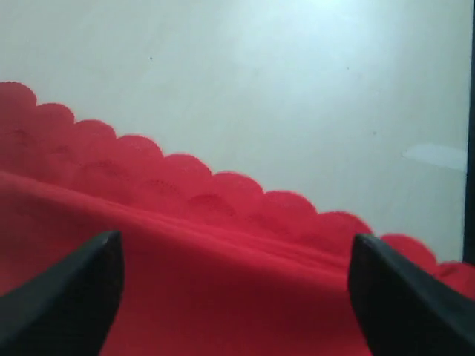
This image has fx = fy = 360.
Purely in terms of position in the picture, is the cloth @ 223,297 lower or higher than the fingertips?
lower
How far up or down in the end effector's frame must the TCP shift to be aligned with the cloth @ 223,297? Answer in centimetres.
7.6 down
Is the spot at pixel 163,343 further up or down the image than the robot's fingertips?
down
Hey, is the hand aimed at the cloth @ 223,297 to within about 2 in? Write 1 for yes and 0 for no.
0
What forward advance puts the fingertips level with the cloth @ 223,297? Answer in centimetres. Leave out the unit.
7.0
